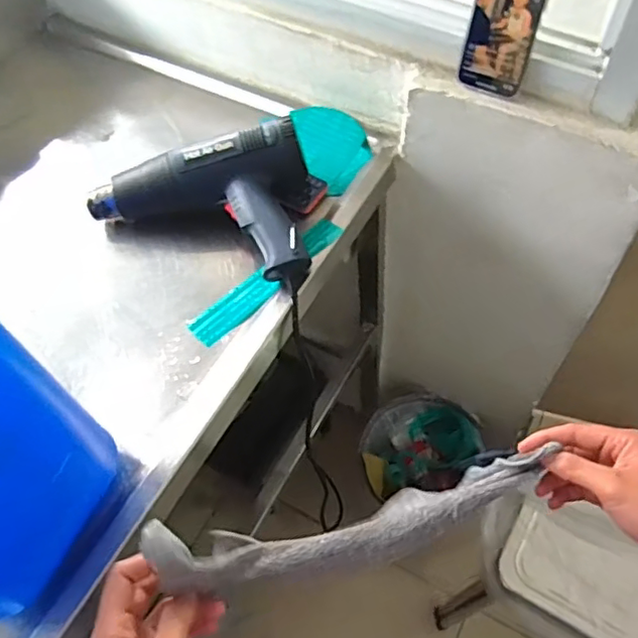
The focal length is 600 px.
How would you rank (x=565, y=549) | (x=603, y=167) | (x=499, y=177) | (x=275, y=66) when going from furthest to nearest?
(x=565, y=549)
(x=275, y=66)
(x=499, y=177)
(x=603, y=167)

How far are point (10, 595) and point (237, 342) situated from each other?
277 millimetres

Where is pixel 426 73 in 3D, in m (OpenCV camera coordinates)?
(0.120, -0.272, 0.645)

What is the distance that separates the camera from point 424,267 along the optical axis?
887 mm

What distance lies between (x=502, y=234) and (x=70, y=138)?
1.881 feet

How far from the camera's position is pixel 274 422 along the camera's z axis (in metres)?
1.180

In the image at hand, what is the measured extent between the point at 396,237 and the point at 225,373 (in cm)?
37.5

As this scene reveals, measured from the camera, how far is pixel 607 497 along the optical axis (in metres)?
0.388

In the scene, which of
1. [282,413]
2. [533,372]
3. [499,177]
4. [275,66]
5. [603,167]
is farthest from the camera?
[282,413]

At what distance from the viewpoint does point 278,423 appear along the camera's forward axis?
3.879 ft

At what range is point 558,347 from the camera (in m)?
0.884

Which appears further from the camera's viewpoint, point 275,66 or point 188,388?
point 275,66

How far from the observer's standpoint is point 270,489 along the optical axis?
37.04 inches

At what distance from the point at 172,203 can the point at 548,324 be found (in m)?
0.550

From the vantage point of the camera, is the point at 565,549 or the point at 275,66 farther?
the point at 565,549

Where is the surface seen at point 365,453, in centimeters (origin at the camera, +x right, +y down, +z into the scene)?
(9.1, 25.5, 114.0)

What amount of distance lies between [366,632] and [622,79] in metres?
1.101

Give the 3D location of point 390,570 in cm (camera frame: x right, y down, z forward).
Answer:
(15.5, 53.3, 126.7)

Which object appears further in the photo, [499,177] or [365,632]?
[365,632]

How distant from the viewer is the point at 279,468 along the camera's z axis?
37.93 inches

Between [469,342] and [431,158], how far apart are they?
1.281 feet

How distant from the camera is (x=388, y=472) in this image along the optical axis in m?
1.151

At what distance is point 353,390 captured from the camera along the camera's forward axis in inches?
57.23
